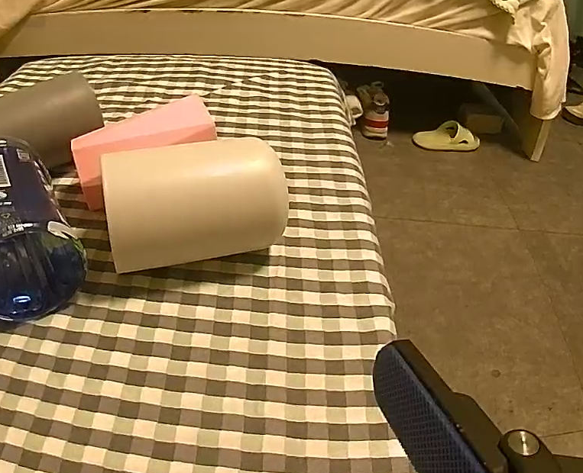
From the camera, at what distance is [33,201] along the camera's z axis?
0.709 feet

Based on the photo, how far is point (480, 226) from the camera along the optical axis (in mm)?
1176

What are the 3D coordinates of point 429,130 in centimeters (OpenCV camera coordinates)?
(47.3, -33.8, 150.4)

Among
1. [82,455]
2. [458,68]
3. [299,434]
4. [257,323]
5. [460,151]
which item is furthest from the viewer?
[460,151]

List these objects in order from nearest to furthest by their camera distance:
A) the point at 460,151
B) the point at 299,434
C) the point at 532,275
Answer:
the point at 299,434
the point at 532,275
the point at 460,151

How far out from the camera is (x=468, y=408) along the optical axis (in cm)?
8.5

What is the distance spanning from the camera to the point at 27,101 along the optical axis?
0.968 feet

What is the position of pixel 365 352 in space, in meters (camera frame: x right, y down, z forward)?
(0.041, 0.061, 0.245)

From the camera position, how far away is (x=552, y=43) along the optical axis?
1.185 m

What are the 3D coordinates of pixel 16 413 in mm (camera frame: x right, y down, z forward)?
(-126, 89, 187)

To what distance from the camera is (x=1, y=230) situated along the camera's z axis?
0.634ft

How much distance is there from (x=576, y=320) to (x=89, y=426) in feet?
3.593

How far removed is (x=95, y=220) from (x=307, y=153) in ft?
0.589

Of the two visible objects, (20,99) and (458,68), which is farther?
(458,68)

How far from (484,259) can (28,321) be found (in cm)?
105.0

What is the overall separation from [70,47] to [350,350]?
128.0 centimetres

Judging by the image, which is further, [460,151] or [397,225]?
[460,151]

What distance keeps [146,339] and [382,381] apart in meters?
0.160

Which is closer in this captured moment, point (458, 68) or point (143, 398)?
point (143, 398)

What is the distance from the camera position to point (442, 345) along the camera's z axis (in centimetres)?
88.5

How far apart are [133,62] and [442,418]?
52.8cm

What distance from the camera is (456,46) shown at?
121.2 centimetres

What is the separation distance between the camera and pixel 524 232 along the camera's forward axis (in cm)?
117.6
